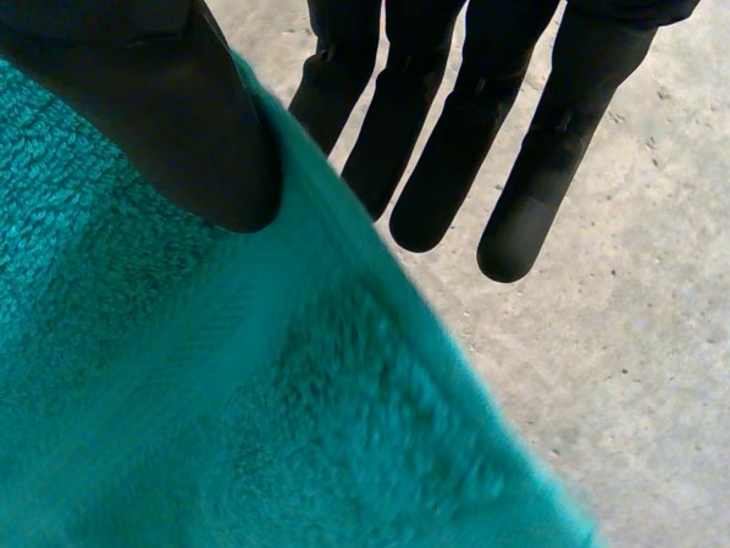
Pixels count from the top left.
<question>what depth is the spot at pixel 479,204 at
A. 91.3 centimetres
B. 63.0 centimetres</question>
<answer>B</answer>
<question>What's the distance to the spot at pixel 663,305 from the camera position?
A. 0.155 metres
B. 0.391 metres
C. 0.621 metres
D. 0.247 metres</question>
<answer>C</answer>
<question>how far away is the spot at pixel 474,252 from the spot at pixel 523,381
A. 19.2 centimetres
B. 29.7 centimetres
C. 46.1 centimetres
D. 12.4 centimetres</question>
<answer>A</answer>
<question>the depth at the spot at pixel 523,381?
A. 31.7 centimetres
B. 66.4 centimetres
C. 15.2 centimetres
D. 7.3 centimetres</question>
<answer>B</answer>
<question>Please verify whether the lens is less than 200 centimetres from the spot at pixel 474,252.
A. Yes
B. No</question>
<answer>A</answer>
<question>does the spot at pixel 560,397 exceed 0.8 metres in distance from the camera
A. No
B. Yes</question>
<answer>A</answer>
